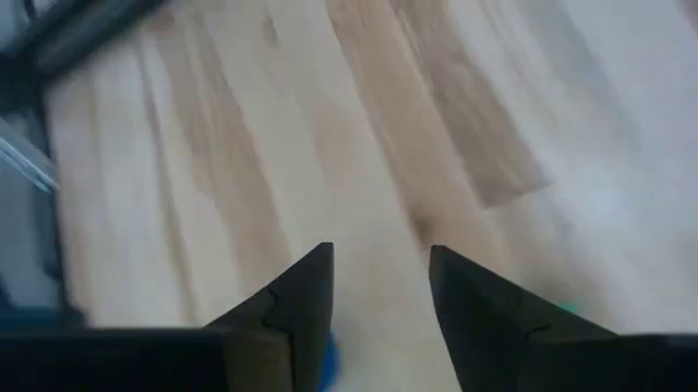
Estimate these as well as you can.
**Question:** How far is the spot at pixel (629,119) from me, looking through this camera (centimetres)?
**Answer:** The distance from the camera to the spot at pixel (629,119) is 18.4 cm.

**Question:** How far is the spot at pixel (594,162) from me, looking through this camera (centimetres)?
**Answer:** The distance from the camera to the spot at pixel (594,162) is 18.8 cm.

**Question:** How far is the spot at pixel (428,362) from me, looking through this camera (centimetres)?
**Answer:** The distance from the camera to the spot at pixel (428,362) is 20.7 cm.

